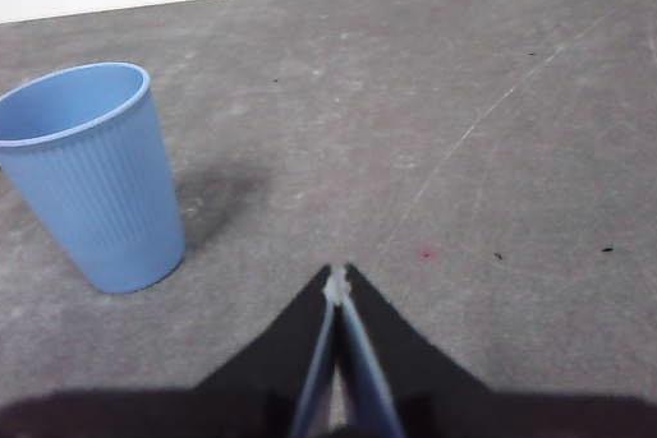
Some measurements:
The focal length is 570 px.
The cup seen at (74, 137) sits 169 mm from the gripper's fingertips.
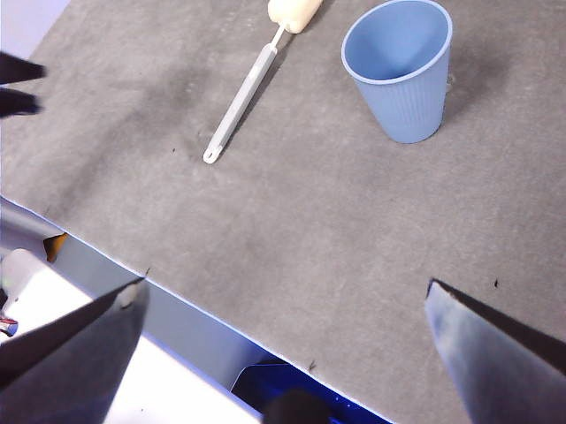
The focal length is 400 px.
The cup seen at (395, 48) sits 290 mm from the gripper's fingertips.
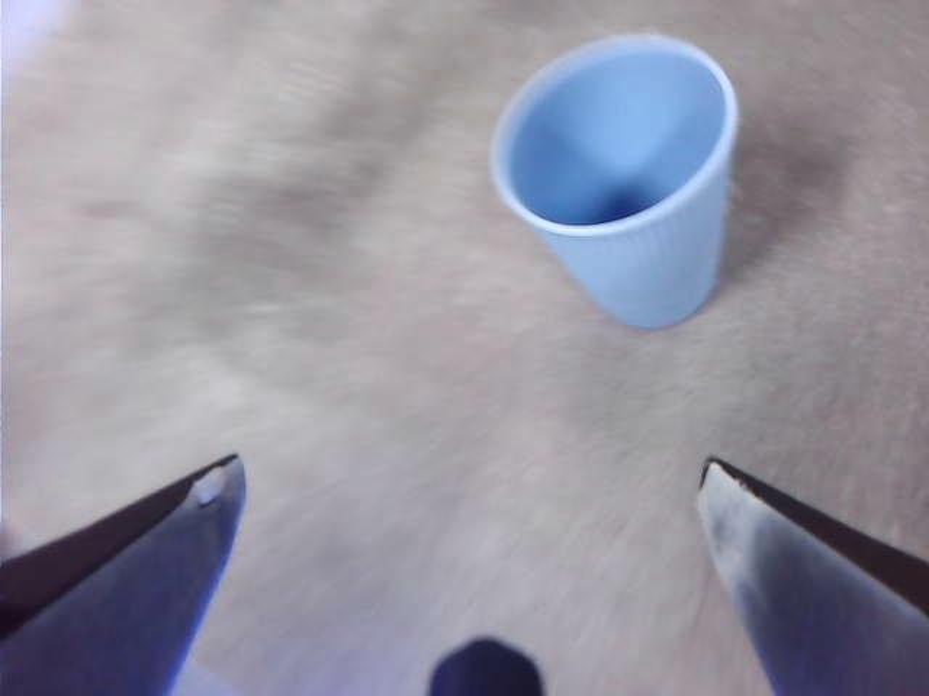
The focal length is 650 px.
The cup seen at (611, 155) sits 190 mm from the gripper's fingertips.
